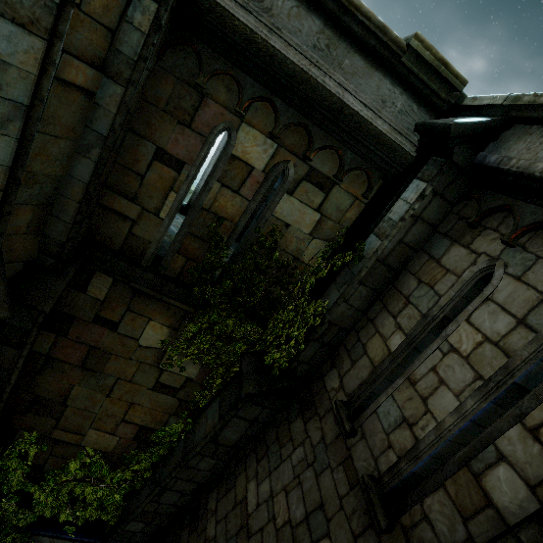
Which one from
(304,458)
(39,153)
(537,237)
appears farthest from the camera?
(304,458)

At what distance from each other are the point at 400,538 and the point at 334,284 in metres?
2.92

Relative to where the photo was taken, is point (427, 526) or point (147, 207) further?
point (147, 207)

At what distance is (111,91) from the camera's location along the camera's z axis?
3484mm

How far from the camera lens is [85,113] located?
11.6 ft

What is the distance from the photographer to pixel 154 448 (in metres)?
6.22

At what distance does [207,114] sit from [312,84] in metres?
1.41

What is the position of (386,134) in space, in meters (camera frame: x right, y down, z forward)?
(1.55, -1.85, 4.17)

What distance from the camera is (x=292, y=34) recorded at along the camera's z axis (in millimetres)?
3705

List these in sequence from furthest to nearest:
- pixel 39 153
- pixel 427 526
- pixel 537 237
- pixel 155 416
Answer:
pixel 155 416 > pixel 39 153 > pixel 537 237 > pixel 427 526

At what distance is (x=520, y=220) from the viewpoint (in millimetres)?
3181

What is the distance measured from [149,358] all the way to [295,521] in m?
3.33

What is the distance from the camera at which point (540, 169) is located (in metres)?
2.99

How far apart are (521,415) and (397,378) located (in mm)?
1316

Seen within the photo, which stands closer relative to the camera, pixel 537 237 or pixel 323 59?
pixel 537 237

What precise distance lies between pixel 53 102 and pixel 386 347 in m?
4.71

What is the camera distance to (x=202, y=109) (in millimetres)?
4054

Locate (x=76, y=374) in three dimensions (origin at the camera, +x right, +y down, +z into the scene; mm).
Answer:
(-3387, 1785, 5505)

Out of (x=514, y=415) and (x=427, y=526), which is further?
(x=427, y=526)

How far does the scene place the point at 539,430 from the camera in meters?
2.42

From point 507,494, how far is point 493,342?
1.18 metres

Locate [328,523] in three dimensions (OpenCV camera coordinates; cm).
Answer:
(64, 281, 364)

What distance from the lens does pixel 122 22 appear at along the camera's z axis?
10.5 feet
